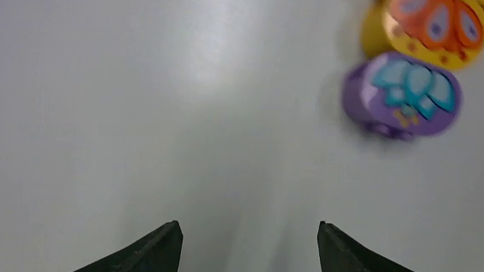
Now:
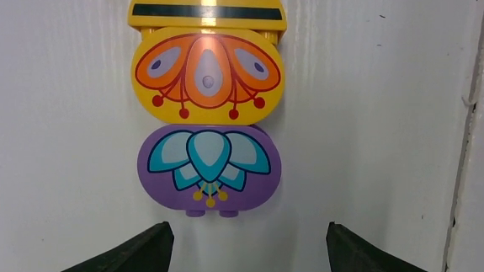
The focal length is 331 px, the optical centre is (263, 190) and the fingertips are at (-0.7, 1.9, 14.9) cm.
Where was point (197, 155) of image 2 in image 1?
[408, 83]
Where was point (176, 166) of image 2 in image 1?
[390, 86]
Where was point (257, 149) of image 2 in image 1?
[450, 91]
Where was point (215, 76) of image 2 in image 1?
[442, 27]
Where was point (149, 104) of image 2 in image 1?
[391, 32]
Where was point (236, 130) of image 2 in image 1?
[441, 72]
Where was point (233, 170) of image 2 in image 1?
[428, 102]
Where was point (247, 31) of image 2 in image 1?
[474, 2]
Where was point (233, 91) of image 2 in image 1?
[449, 41]
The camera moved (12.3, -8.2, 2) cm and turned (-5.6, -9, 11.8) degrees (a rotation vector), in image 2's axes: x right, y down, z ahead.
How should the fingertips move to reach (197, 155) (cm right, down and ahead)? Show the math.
In image 1: (408, 83)
Lens distortion: small
Corrected for the turn = (408, 83) rotated by (5.6, 9, -11.8) degrees = (450, -2)
Shift in x = 450 - 197 = 253 px
Pixels from centre = 450 - 263 = 187 px
Depth = (focal length * move right - pixels from centre * move ahead) / shift = (331 * 12.3 - 187 * 2) / 253 = (4071.3 - 374) / 253 = 3697.3 / 253 = 14.6 cm
Right of the camera = (x - centre x) * depth / focal length = (197 - 263) * 14.6 / 331 = -2.9 cm
Down from the camera = (y - centre y) * depth / focal length = (155 - 190) * 14.6 / 331 = -1.5 cm
Offset = (right, down, depth) - fingertips = (-2.9, -1.5, 14.6) - (-0.7, 1.9, 14.9) = (-2.2, -3.4, -0.3) cm
Is that point where the fingertips would close? no
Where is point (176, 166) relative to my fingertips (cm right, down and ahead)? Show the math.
In image 1: (390, 86)
Lens distortion: small
Corrected for the turn = (390, 86) rotated by (5.6, 9, -11.8) degrees = (429, 7)
Shift in x = 429 - 176 = 253 px
Pixels from centre = 429 - 263 = 166 px
Depth = (focal length * move right - pixels from centre * move ahead) / shift = (331 * 12.3 - 166 * 2) / 253 = (4071.3 - 332) / 253 = 3739.3 / 253 = 14.8 cm
Right of the camera = (x - centre x) * depth / focal length = (176 - 263) * 14.8 / 331 = -3.9 cm
Down from the camera = (y - centre y) * depth / focal length = (166 - 190) * 14.8 / 331 = -1.1 cm
Offset = (right, down, depth) - fingertips = (-3.9, -1.1, 14.8) - (-0.7, 1.9, 14.9) = (-3.2, -3.0, -0.1) cm
Is that point where the fingertips would close? no
